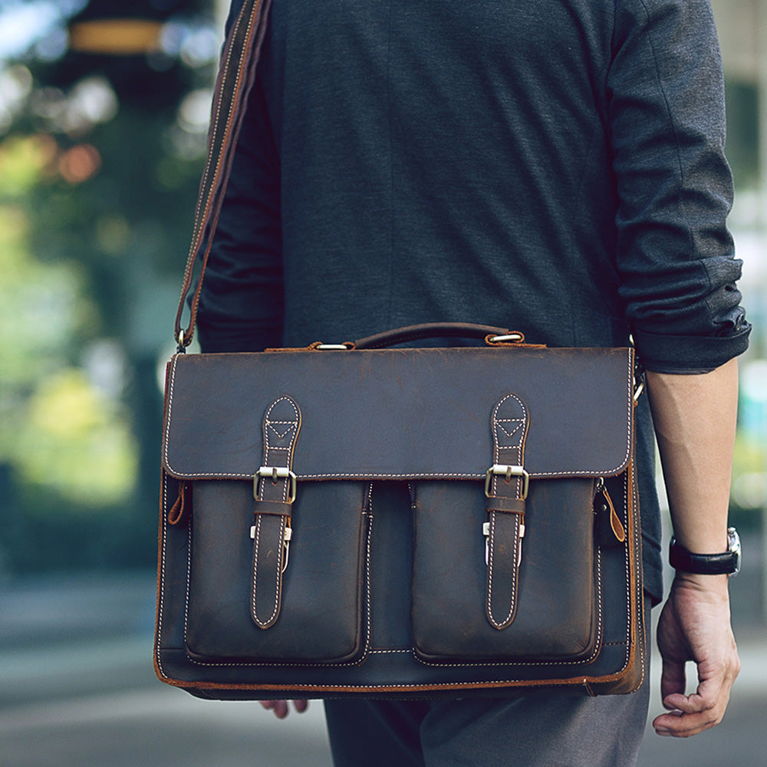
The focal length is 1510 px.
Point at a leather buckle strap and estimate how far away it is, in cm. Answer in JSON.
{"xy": [273, 508], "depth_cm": 124.8}
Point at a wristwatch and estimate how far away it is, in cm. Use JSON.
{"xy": [708, 559], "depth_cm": 130.2}
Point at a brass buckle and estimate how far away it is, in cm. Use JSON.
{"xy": [507, 477], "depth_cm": 122.8}
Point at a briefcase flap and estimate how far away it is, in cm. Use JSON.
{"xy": [400, 412], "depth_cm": 126.8}
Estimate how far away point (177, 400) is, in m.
1.315
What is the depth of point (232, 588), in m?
1.254
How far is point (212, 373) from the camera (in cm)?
131.1
